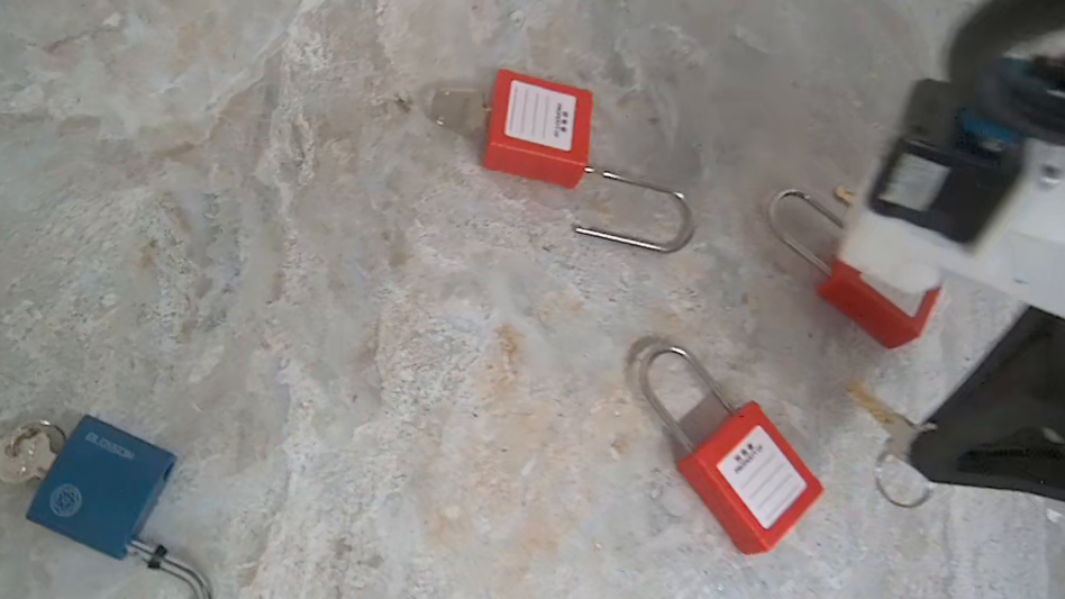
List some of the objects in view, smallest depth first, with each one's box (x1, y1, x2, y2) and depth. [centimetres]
red padlock: [636, 341, 823, 554], 30.8 cm
red padlock: [427, 69, 694, 253], 33.5 cm

